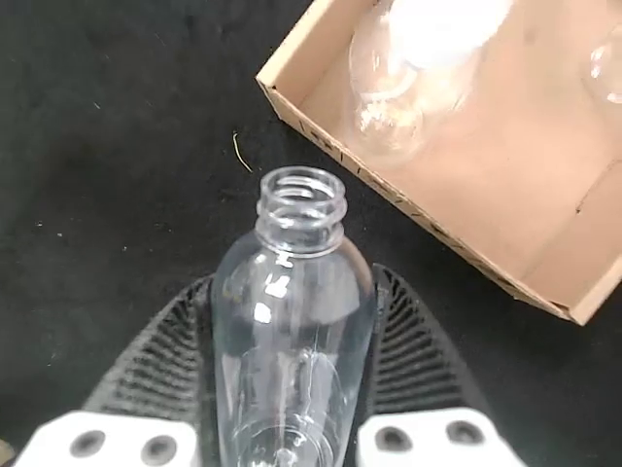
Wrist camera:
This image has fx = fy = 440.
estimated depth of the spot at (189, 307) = 11.4 centimeters.
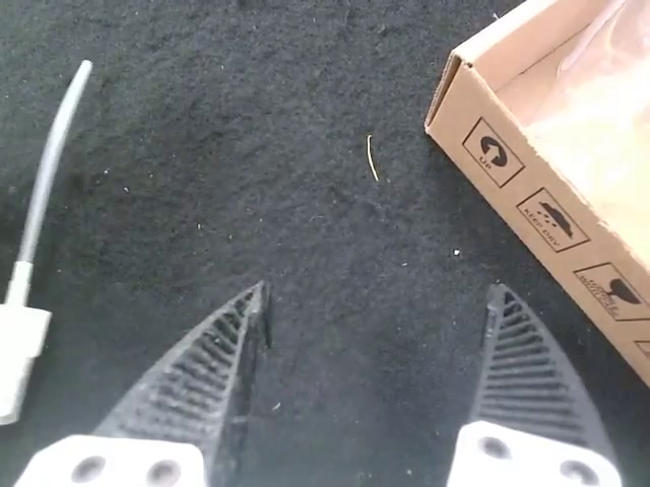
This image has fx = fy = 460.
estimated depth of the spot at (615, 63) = 19.8 centimeters.
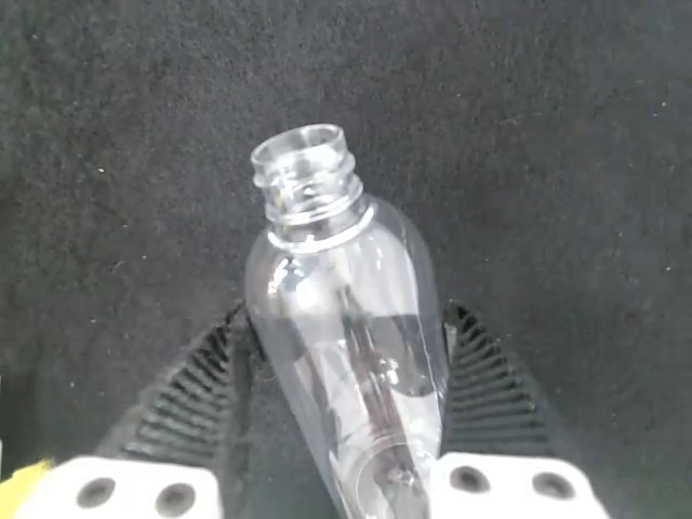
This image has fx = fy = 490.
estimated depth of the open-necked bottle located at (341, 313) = 11.4 centimeters.
